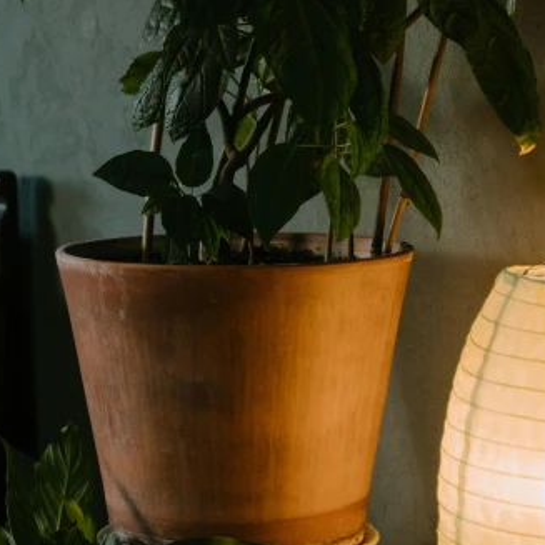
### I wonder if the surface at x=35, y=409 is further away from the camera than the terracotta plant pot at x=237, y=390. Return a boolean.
true

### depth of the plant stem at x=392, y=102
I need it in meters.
1.905 m from the camera.

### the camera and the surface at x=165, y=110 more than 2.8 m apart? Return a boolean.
false

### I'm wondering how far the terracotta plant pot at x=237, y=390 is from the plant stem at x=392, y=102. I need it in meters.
Straight line: 0.307 m.

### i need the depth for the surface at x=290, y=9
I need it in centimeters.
About 167.6 cm.

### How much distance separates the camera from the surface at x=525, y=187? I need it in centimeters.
Roughly 200.5 cm from the viewpoint.

